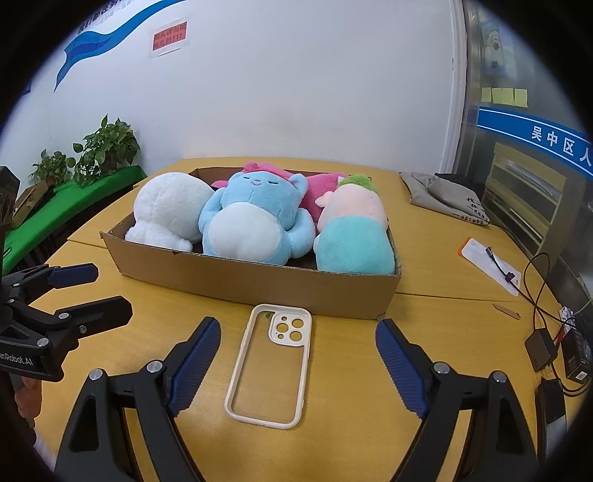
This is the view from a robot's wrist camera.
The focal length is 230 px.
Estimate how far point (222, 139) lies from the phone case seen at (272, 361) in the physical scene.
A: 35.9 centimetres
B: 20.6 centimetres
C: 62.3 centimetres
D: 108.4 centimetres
D
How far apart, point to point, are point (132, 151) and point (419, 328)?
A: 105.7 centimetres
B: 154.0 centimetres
B
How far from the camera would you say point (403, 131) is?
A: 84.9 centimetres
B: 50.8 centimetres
A
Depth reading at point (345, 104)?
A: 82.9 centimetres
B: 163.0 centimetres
A
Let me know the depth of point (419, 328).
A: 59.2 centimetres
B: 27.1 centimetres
B
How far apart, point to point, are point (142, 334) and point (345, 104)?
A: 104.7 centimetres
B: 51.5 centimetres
A
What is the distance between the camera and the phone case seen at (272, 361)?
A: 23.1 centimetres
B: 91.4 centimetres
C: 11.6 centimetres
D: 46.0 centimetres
A
